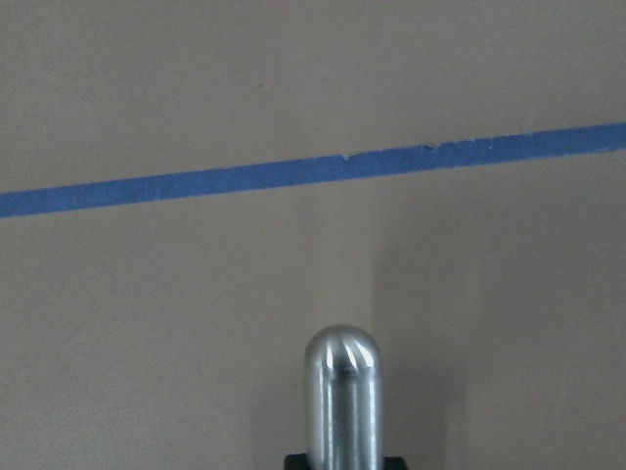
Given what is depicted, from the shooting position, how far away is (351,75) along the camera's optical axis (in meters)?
0.172

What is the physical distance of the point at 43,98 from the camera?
0.587ft

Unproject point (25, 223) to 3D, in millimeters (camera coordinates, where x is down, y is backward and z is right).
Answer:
(-6, -184, -117)

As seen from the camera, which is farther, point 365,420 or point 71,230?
point 71,230

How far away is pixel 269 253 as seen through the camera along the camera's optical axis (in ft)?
0.589

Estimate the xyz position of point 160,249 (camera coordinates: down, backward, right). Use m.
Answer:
(0.005, -0.182, -0.061)

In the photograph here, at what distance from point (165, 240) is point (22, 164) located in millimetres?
65

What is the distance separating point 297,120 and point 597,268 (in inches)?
5.02

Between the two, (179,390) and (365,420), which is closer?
(365,420)

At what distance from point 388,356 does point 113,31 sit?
0.165 metres

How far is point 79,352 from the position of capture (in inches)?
7.40

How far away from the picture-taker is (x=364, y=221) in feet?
0.578

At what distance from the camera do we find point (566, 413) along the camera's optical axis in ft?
0.585

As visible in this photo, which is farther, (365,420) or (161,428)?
(161,428)

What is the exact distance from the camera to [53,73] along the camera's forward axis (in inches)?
7.00

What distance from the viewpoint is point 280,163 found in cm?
17.6

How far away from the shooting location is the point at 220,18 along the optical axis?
0.565ft

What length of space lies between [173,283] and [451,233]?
111 mm

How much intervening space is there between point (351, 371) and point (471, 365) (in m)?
0.050

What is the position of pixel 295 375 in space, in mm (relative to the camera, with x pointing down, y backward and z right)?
(55, -183, -7)

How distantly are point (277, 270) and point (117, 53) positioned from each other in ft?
0.343
